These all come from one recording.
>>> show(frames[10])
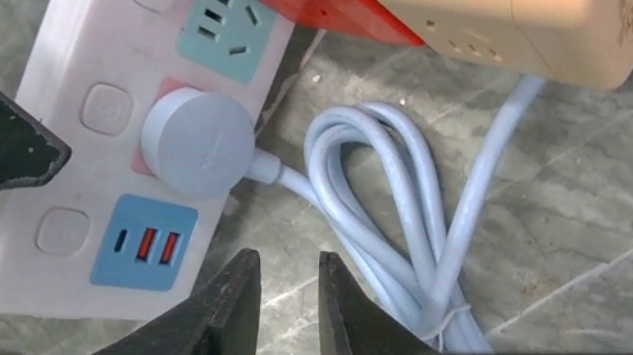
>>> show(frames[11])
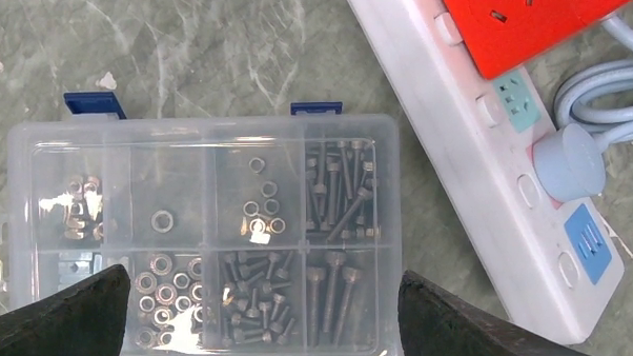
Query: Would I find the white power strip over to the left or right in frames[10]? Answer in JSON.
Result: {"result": "left"}
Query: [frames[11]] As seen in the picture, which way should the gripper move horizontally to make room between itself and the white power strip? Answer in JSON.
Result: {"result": "left"}
